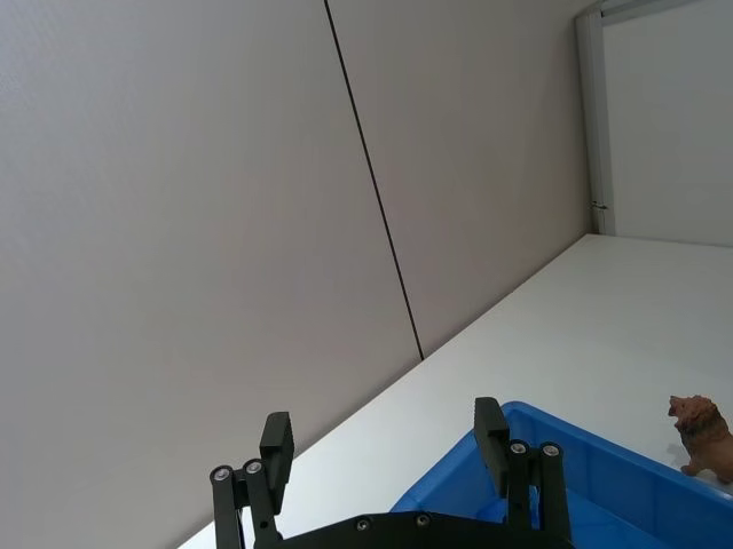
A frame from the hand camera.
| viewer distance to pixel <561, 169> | 724 mm |
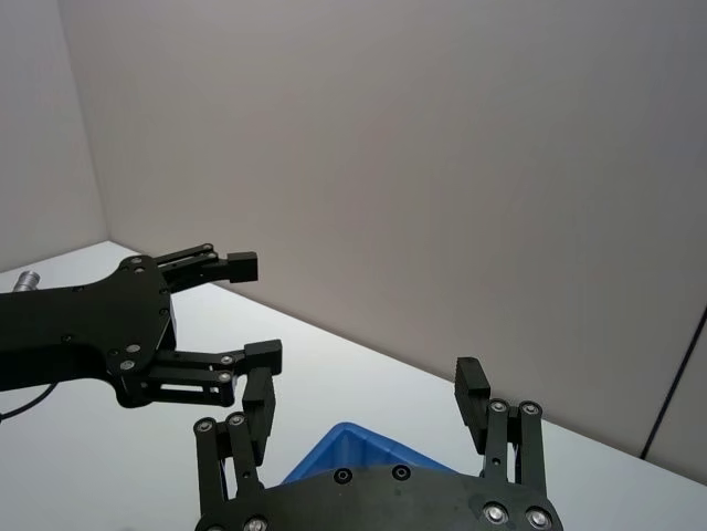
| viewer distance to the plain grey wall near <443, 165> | 456 mm |
